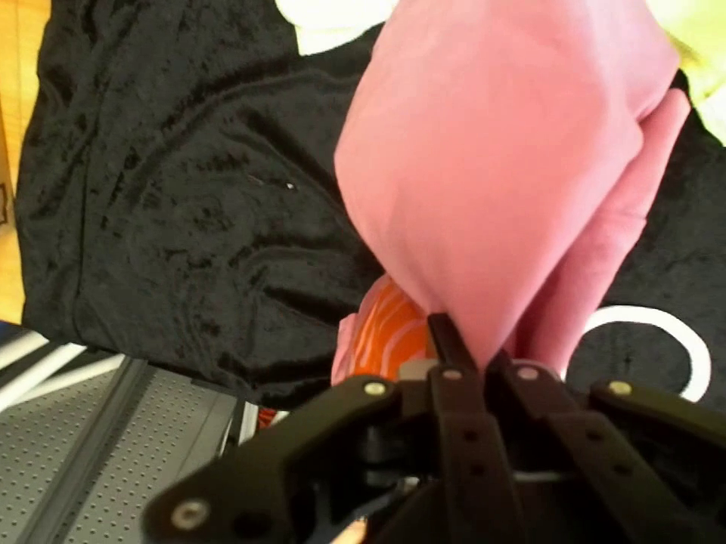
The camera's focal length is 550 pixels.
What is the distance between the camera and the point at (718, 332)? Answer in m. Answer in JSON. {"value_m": 0.509}
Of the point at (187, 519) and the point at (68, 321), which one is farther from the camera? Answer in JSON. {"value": "point at (68, 321)"}
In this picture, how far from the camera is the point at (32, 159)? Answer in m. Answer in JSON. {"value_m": 0.487}
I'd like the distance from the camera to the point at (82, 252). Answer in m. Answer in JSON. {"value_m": 0.528}
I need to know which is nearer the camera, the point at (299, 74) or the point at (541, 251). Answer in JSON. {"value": "point at (541, 251)"}
